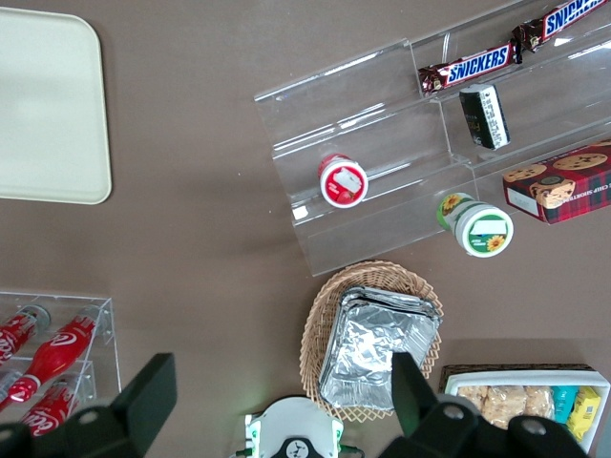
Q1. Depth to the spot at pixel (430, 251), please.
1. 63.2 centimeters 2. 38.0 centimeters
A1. 1

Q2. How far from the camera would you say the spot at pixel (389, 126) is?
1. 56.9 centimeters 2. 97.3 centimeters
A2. 1

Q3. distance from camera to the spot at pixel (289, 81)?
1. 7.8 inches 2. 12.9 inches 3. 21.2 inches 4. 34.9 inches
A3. 3

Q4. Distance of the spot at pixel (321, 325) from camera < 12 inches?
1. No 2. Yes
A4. 1

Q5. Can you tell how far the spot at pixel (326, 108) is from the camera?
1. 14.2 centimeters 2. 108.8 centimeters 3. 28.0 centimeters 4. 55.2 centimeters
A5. 4

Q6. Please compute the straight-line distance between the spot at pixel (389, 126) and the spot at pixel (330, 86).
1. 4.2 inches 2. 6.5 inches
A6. 1

